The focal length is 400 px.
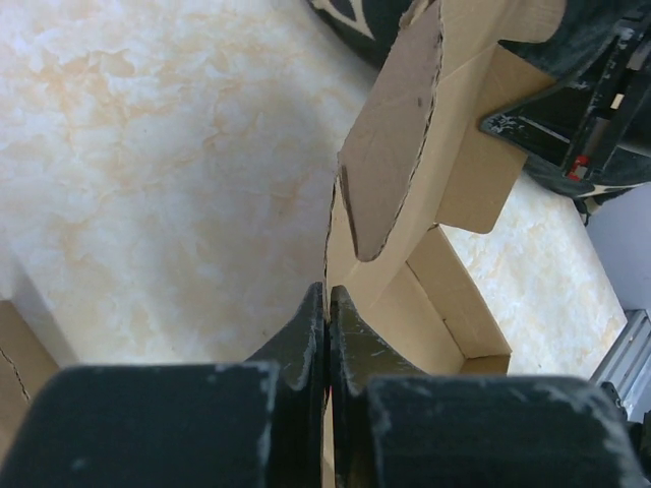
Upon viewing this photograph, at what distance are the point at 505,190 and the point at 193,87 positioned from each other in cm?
31.6

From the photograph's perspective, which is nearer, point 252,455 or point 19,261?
point 252,455

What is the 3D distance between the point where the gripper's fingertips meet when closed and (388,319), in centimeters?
29.4

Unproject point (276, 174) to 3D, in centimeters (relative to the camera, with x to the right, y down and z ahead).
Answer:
(-5.7, -7.4, 41.8)

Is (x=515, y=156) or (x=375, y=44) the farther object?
(x=375, y=44)

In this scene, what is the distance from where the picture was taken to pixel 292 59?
1.509 feet

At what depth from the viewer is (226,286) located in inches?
14.46

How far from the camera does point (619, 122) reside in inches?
9.93

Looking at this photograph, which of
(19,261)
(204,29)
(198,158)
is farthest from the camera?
(204,29)

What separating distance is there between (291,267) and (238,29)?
26.7 cm

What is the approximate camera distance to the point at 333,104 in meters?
0.48

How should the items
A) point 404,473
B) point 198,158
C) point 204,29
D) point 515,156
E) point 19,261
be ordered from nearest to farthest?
point 404,473 → point 19,261 → point 515,156 → point 198,158 → point 204,29

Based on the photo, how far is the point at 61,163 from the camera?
12.58 inches

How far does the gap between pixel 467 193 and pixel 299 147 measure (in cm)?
18.5

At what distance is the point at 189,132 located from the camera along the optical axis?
14.95 inches

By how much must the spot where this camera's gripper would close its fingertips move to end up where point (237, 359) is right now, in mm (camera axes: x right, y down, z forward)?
(-85, 85, 209)

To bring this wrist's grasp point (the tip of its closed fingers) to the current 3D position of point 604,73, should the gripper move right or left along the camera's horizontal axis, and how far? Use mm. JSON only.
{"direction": "right", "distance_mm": 174}

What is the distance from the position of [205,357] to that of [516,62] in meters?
0.35

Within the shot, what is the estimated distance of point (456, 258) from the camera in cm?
42.5

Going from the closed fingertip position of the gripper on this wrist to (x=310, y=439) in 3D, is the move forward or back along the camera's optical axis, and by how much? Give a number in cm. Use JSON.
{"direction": "back", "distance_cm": 9.2}

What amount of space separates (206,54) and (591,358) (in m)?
0.72

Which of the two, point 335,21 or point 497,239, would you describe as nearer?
point 335,21

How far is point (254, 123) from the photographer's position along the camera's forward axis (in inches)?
16.45

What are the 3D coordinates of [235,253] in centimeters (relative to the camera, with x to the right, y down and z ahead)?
(-9.1, 0.9, 37.8)

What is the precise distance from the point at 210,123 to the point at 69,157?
0.416 ft

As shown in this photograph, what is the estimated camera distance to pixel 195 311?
0.35 meters

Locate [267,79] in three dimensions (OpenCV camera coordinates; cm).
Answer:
(-7.0, -18.2, 43.7)
